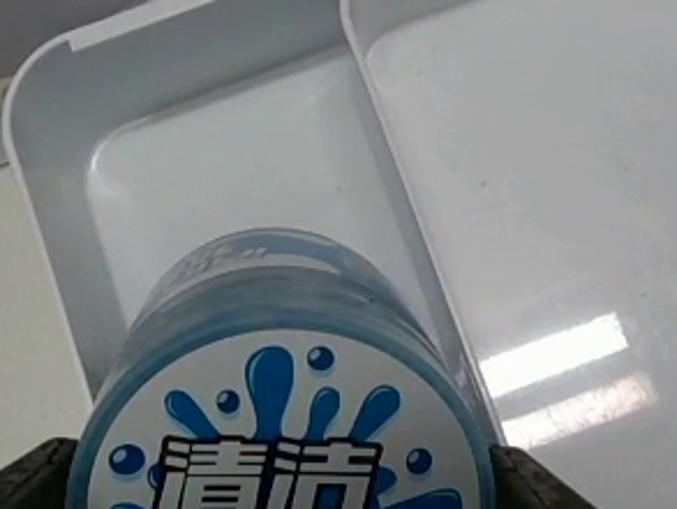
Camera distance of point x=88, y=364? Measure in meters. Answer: It's about 0.185 meters away.
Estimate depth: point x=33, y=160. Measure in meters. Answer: Roughly 0.197 meters from the viewpoint.
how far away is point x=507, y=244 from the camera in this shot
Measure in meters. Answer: It's about 0.212 meters away.
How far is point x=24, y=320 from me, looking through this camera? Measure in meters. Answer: That's 0.223 meters.
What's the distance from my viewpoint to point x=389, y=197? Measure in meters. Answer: 0.218 meters.
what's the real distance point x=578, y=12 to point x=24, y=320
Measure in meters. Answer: 0.153 meters
